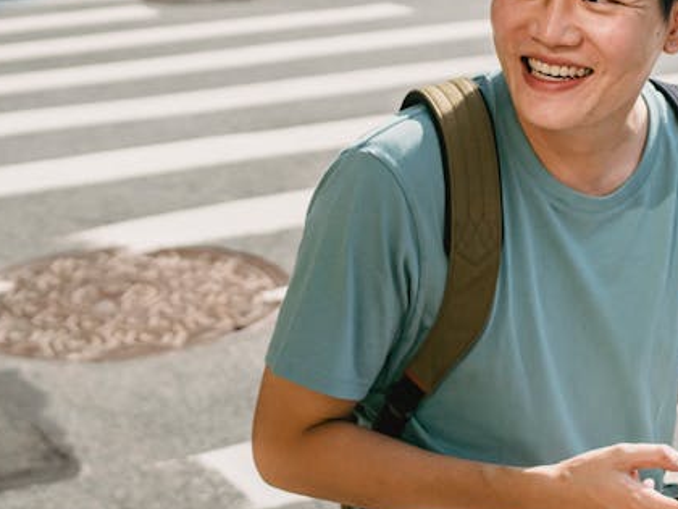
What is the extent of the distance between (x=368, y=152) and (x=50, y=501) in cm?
266

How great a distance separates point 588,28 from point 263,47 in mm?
8267

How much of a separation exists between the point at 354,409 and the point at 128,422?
2.81 meters

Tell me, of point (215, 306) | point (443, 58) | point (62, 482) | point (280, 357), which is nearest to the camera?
point (280, 357)

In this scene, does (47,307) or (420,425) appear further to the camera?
(47,307)

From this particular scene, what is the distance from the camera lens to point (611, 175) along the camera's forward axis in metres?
2.81

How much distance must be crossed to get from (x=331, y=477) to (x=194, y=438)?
109 inches

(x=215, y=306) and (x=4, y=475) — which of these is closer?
(x=4, y=475)

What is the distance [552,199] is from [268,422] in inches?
22.8

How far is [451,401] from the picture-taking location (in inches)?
107

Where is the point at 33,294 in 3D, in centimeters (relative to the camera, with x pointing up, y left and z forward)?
(-16, 118, 657)

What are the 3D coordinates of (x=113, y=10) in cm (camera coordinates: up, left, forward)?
(176, 163, 1225)

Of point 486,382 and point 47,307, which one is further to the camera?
point 47,307

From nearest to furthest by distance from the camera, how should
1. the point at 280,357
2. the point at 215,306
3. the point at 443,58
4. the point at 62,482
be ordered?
the point at 280,357 < the point at 62,482 < the point at 215,306 < the point at 443,58

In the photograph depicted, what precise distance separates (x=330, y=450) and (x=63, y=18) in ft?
32.1

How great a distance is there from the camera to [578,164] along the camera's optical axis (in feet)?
9.15

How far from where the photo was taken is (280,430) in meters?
2.65

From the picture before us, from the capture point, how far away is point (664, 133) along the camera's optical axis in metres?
2.93

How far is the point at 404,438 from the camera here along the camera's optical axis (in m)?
2.77

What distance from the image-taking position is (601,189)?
2789 mm

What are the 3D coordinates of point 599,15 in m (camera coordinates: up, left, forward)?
(0.38, -0.41, 2.69)

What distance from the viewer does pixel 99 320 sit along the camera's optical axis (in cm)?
629

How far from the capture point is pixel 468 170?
266cm
